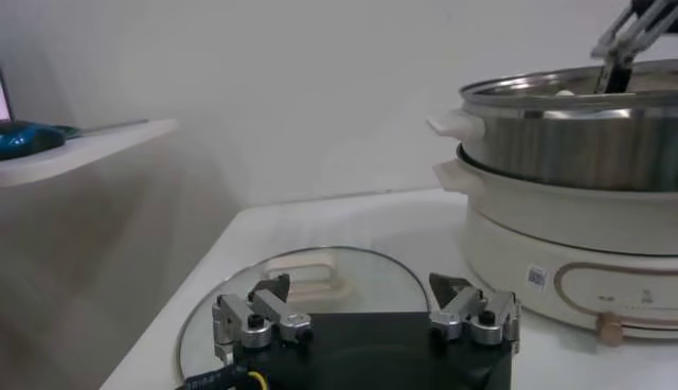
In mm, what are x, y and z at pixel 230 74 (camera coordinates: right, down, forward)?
(-216, -238, 670)

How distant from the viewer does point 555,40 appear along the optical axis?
0.62 metres

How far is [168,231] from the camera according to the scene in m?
0.79

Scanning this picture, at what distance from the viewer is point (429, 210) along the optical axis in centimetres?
63.2

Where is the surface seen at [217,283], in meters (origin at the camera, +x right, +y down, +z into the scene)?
(-0.175, 0.119, 0.486)

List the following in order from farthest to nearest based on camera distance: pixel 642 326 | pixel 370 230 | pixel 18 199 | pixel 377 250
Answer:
pixel 18 199 → pixel 370 230 → pixel 377 250 → pixel 642 326

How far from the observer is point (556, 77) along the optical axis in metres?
0.47

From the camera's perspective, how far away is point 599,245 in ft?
0.93

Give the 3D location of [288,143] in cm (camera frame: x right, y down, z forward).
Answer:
(-11.0, -11.2, 71.1)

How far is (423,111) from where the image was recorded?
2.220ft

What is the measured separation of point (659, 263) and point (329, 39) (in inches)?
22.52

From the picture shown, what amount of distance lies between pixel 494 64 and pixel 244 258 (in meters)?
0.56

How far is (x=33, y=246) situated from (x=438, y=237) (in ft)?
3.04

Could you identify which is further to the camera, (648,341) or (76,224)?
(76,224)

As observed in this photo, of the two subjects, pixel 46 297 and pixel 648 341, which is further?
pixel 46 297

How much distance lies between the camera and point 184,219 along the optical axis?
2.562 feet

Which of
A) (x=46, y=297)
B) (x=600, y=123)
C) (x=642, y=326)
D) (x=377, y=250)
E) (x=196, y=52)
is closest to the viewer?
(x=600, y=123)

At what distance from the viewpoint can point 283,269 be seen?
37.7cm

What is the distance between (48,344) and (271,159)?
82.2 cm

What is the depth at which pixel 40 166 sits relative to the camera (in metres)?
0.34

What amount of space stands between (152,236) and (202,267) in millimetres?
346

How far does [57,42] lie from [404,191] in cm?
73.9

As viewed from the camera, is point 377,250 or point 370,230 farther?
point 370,230
